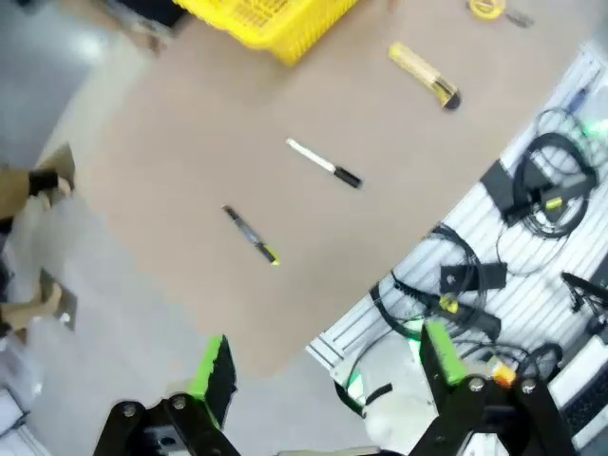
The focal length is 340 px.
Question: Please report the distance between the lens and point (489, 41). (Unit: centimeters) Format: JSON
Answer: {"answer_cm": 47.0}

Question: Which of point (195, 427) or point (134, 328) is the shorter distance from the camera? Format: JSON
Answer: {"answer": "point (195, 427)"}

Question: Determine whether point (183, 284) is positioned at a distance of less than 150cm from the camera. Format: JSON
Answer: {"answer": true}

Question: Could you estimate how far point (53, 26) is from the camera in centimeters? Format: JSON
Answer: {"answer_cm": 154.4}

